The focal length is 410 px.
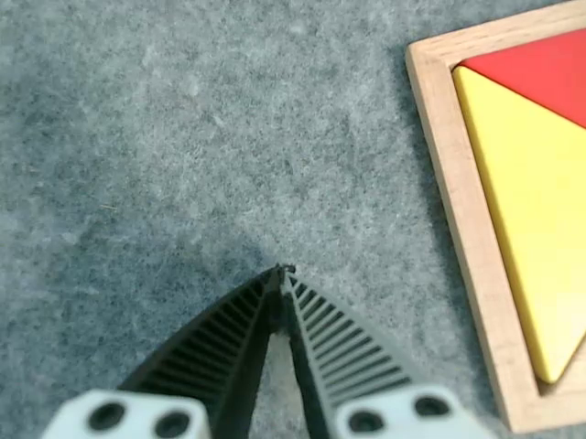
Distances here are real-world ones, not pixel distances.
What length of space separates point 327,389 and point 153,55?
125 mm

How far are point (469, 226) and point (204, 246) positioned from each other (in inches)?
3.29

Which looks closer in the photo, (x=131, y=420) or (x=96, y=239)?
(x=131, y=420)

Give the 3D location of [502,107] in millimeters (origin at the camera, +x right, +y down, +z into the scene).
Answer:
(63, -34, 124)

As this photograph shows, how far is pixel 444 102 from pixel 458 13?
35mm

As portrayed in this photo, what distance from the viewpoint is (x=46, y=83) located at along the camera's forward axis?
0.488 ft

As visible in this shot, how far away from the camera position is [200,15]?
146 mm

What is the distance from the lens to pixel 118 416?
7.3 cm

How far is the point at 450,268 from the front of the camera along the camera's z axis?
5.15 inches

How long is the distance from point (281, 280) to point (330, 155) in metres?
0.04

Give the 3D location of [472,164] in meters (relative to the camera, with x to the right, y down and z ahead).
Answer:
(0.054, -0.017, 0.125)

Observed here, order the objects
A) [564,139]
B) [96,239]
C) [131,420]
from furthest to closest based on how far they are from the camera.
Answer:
[96,239], [564,139], [131,420]

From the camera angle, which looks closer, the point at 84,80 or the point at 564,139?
the point at 564,139

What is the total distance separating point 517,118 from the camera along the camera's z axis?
12.3cm

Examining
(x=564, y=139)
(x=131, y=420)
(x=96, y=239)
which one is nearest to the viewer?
(x=131, y=420)

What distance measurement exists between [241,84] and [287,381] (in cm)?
10.0

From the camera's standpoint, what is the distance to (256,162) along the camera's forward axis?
13.9 centimetres

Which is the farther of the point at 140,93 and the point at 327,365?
the point at 140,93

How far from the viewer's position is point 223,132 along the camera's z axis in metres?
0.14

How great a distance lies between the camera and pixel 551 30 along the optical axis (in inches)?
4.92

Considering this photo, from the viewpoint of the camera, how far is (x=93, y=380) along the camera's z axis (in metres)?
0.14

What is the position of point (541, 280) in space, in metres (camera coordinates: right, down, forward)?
(0.072, 0.017, 0.120)

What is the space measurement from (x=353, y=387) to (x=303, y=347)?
0.054 ft
